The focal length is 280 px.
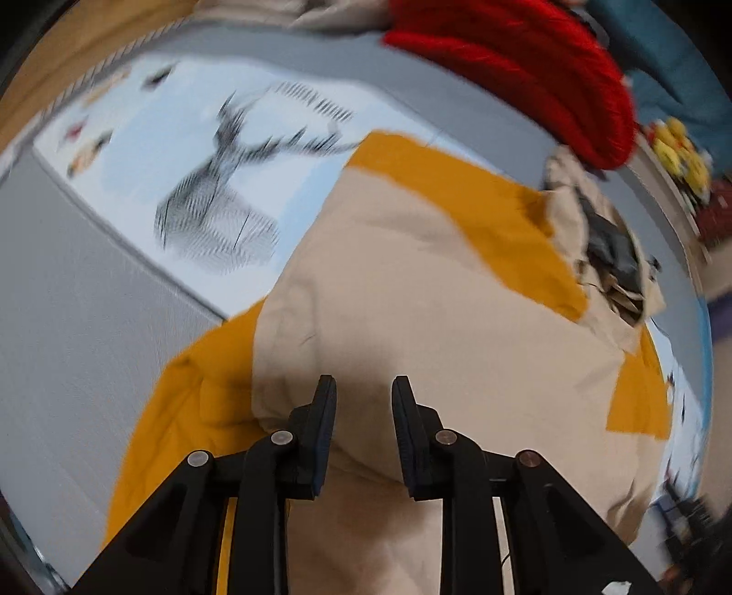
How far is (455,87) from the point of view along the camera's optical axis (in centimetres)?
36.2

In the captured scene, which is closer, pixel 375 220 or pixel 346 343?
pixel 346 343

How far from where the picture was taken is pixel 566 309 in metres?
0.219

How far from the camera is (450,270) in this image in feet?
0.615

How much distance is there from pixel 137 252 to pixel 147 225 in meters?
0.026

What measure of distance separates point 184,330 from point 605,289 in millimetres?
446

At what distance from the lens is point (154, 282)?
16.9 centimetres

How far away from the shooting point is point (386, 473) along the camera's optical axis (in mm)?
145

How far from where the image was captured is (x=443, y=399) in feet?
0.511

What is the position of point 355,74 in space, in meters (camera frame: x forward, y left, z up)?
(0.306, 0.013, 0.346)

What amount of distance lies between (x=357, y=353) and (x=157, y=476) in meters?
0.157

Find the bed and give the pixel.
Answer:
[69,343]

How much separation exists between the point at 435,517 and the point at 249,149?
1.129 ft

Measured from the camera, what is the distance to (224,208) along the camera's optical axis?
200 mm

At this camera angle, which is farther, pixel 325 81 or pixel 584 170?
pixel 584 170

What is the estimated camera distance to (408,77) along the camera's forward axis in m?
0.335

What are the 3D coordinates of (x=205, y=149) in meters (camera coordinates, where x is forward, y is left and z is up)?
(0.214, 0.158, 0.160)

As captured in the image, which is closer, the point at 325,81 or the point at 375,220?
the point at 375,220
